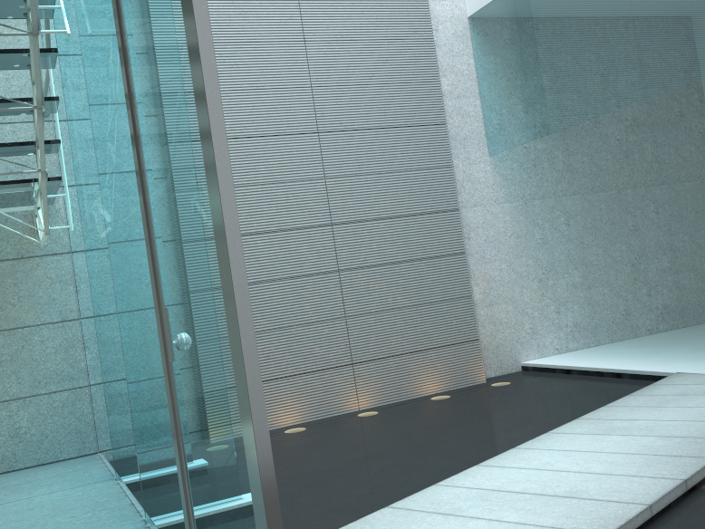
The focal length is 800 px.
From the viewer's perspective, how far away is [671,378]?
4477mm

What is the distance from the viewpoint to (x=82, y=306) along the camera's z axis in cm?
447

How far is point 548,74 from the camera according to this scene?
532 cm

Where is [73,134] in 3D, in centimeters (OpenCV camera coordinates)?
(-131, -61, 376)

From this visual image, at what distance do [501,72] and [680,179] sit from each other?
2087 millimetres

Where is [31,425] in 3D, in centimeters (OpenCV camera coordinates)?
(-186, 93, 467)

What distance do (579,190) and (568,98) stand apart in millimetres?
1363

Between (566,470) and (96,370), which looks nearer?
(566,470)

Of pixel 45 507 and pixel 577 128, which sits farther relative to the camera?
pixel 577 128

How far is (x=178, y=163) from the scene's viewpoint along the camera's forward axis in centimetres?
174

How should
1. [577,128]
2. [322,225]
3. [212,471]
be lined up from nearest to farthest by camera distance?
[212,471], [322,225], [577,128]

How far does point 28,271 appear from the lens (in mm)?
4727

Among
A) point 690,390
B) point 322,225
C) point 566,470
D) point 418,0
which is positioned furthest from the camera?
point 418,0

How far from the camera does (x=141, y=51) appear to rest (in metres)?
1.96

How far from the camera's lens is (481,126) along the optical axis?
6063 mm

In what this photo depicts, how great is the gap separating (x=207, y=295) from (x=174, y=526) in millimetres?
1112

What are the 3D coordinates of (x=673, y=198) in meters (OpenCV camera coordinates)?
(2.70, -0.55, 6.76)

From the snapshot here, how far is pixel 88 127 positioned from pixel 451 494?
6.52 ft

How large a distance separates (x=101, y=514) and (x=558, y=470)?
1840mm

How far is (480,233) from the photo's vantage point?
599 centimetres

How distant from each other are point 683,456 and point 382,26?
3.70 metres

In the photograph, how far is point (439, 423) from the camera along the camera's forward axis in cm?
449

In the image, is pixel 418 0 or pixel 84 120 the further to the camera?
pixel 418 0
